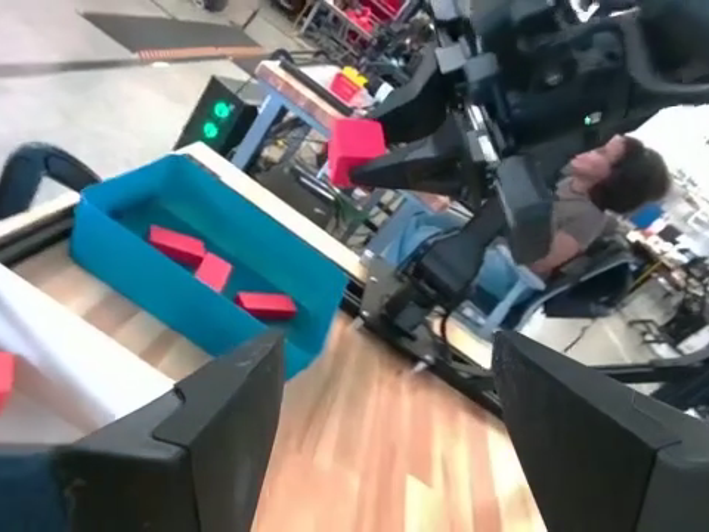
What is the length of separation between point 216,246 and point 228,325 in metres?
0.187

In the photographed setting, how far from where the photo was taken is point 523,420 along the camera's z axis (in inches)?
3.58

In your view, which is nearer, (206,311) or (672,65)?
(672,65)

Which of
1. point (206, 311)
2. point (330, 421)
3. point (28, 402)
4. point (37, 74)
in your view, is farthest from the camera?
point (37, 74)

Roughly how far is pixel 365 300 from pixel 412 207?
1.052 metres

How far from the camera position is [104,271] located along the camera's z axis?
0.427 metres

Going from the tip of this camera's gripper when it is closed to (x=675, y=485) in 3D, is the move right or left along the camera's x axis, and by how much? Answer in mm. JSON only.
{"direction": "right", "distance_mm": 27}

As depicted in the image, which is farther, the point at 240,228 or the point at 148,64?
the point at 148,64

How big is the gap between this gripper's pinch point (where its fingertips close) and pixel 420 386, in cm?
54.6

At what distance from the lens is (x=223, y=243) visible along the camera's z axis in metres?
0.592

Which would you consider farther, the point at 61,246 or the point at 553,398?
the point at 61,246

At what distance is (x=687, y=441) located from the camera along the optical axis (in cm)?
6.0

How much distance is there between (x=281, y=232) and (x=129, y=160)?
6.515 ft

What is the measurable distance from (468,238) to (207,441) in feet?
1.883

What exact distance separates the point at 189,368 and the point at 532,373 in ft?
1.258

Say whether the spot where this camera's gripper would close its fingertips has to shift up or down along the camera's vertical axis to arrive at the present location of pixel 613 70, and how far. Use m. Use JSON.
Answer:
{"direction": "up", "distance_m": 0.118}

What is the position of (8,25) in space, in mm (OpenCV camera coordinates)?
(-1813, -1256, 2489)

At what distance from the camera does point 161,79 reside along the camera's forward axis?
126.12 inches

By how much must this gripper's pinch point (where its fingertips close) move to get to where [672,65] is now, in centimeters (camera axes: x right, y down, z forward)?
(14.2, -11.6, 11.8)

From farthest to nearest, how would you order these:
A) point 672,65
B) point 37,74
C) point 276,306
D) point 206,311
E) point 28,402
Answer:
1. point 37,74
2. point 276,306
3. point 206,311
4. point 28,402
5. point 672,65

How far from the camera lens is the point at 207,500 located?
0.063 m

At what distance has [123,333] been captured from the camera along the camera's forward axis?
0.404 metres

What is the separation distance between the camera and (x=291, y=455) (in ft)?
1.368

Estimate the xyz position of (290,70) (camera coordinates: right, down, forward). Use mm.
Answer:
(-221, -671, 1643)

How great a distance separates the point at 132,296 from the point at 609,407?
0.437m

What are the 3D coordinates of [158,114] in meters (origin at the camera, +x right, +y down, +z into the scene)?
(-1.145, -0.885, 2.793)

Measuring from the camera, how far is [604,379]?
0.079 meters
